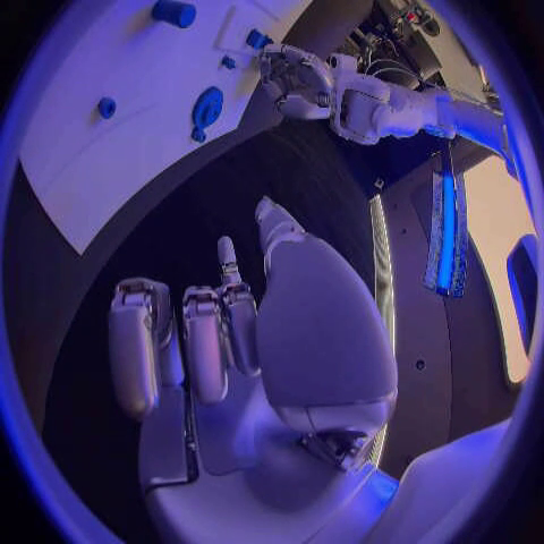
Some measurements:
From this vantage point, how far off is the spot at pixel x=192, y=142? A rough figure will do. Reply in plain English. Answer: 218 mm or so.
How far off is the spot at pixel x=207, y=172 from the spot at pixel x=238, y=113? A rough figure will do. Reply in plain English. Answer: I get 148 mm.
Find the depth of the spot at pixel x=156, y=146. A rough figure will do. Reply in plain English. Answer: I'd say 151 mm.
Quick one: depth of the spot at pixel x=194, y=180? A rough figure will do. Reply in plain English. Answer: 329 mm, roughly.
